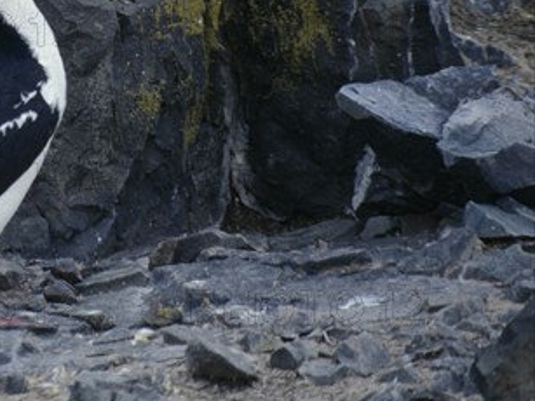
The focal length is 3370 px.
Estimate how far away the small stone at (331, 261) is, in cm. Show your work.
Opposite edges: (291, 267), (369, 252)
Actual size ≈ 34.4 cm
Apparent size = √((369 − 291)² + (267 − 252)²) = 79 px
Depth = focal length × actual size / apparent size = 3370 × 34.4 / 79 = 1467.4 cm
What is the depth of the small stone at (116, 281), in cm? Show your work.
Opposite edges: (77, 287), (147, 270)
Actual size ≈ 31.3 cm
Apparent size = √((147 − 77)² + (287 − 270)²) = 72 px
Depth = focal length × actual size / apparent size = 3370 × 31.3 / 72 = 1465.0 cm
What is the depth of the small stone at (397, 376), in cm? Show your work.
Opposite edges: (377, 379), (417, 375)
Actual size ≈ 12.9 cm
Apparent size = √((417 − 377)² + (379 − 375)²) = 40 px
Depth = focal length × actual size / apparent size = 3370 × 12.9 / 40 = 1086.8 cm
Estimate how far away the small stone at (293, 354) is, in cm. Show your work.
Opposite edges: (272, 368), (314, 341)
Actual size ≈ 16.7 cm
Apparent size = √((314 − 272)² + (368 − 341)²) = 50 px
Depth = focal length × actual size / apparent size = 3370 × 16.7 / 50 = 1125.6 cm
